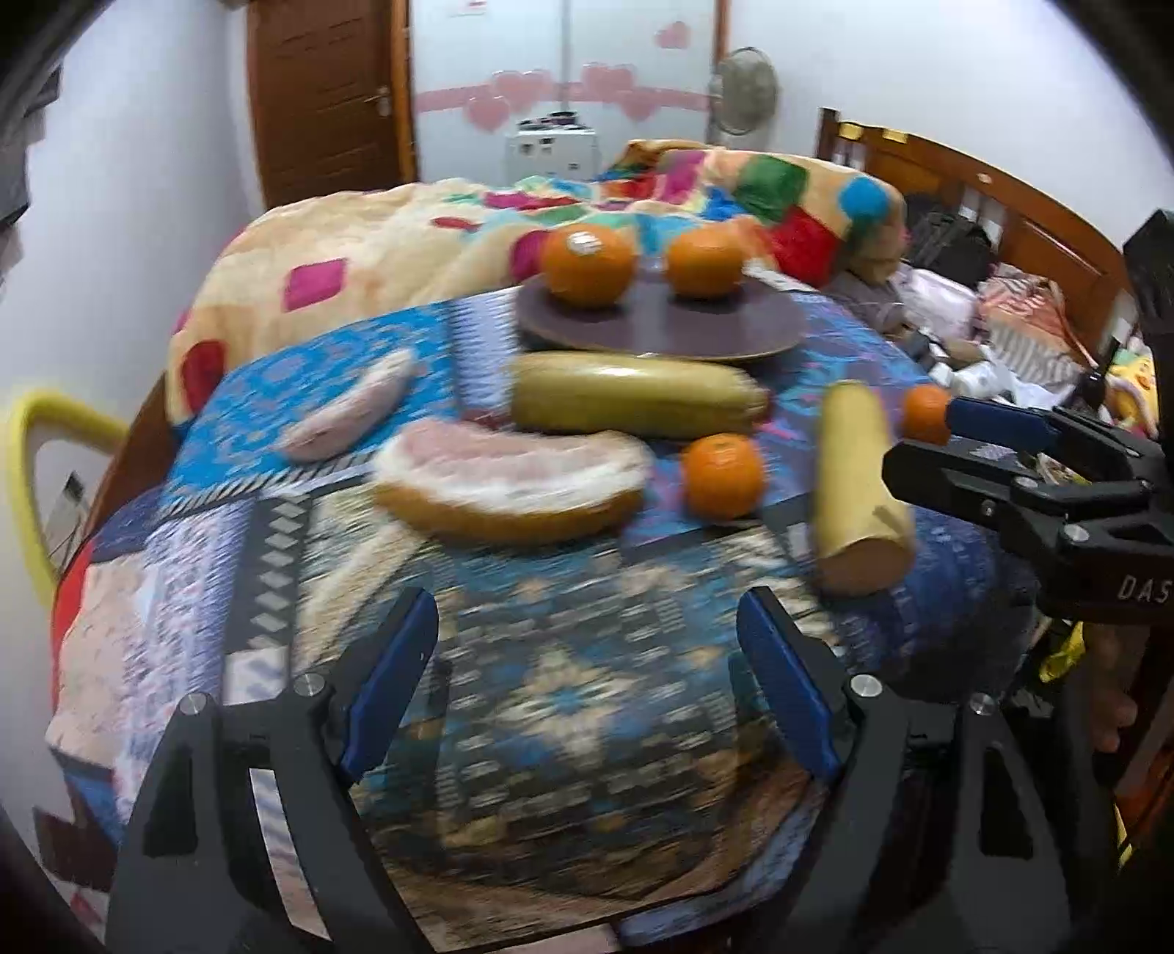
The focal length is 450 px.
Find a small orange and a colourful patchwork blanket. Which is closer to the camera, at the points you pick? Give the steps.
Small orange: at (723, 468), depth ≈ 15.6 cm
Colourful patchwork blanket: at (315, 266), depth ≈ 48.4 cm
Depths: 15.6 < 48.4
Answer: small orange
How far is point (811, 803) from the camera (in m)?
0.098
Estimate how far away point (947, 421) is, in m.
0.164
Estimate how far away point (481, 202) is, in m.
0.802
